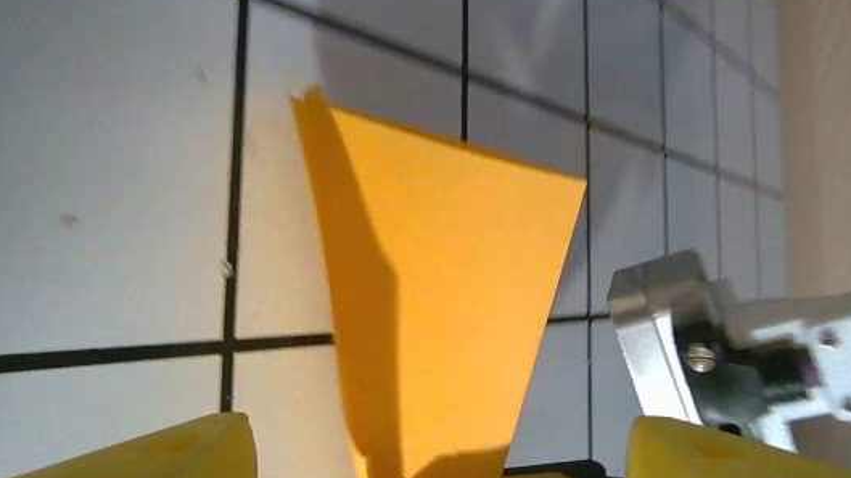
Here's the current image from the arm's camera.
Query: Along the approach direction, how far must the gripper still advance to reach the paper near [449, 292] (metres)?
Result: 0.074 m
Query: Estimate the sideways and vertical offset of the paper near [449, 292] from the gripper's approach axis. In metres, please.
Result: 0.003 m to the right and 0.021 m down
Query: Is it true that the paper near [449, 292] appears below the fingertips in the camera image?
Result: no
